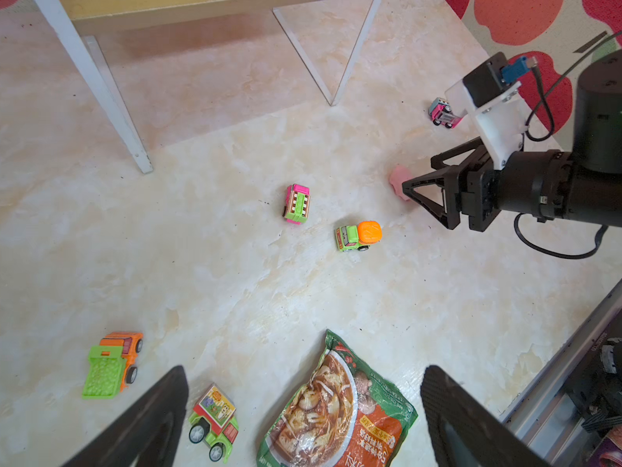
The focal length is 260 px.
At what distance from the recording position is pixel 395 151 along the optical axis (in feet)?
1.364

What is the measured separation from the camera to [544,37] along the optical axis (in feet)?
1.745

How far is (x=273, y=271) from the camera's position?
30.9cm

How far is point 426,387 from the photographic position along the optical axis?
95mm

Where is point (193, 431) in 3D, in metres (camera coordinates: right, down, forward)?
(-0.098, 0.154, 0.219)

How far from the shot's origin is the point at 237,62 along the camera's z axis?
0.394 m

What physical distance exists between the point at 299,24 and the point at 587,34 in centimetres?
53.2

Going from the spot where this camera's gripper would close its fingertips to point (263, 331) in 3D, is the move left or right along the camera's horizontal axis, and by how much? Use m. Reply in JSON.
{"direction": "left", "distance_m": 0.050}

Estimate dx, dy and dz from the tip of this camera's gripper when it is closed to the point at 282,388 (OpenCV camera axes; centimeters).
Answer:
(-2.7, 10.1, 17.9)

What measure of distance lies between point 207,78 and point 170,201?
0.188 m

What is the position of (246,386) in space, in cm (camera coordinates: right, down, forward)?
(-6.6, 14.4, 26.7)

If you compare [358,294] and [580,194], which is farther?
[358,294]

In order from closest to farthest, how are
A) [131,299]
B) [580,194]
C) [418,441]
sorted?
[580,194]
[131,299]
[418,441]

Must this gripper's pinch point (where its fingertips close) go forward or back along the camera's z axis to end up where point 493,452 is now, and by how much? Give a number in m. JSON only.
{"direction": "back", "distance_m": 0.032}

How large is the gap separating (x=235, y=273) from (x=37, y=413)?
0.637 feet

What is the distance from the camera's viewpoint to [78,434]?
22.4 cm

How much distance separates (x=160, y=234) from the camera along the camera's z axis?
0.954ft

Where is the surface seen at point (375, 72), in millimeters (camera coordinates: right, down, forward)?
(115, -269, 463)

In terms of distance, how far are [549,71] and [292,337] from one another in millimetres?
714

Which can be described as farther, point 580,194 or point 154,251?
point 154,251

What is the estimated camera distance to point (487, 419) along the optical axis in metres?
0.069

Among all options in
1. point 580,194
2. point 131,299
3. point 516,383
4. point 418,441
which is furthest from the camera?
point 516,383

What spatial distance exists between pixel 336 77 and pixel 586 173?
349 millimetres

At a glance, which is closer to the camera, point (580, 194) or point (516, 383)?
point (580, 194)

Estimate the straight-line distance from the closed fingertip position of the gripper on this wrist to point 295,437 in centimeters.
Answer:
19.5

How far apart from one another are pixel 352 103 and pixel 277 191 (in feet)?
0.663

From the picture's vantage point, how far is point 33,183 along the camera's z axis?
275 millimetres
